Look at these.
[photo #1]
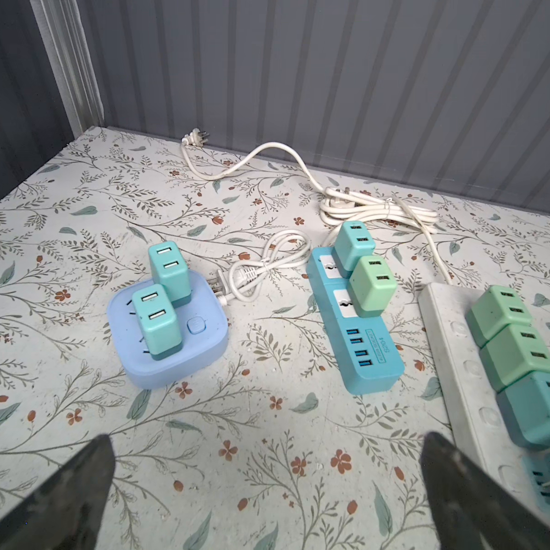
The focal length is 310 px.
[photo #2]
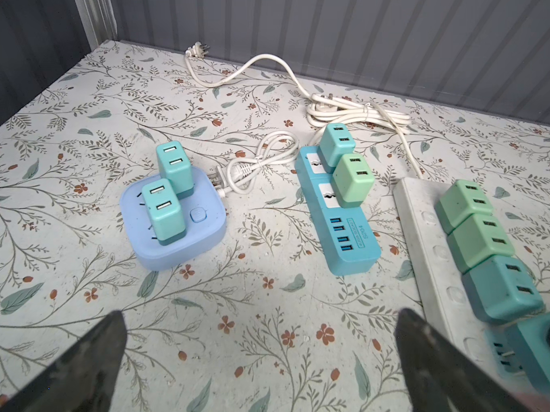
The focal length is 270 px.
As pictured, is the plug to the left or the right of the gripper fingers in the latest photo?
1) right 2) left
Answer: 2
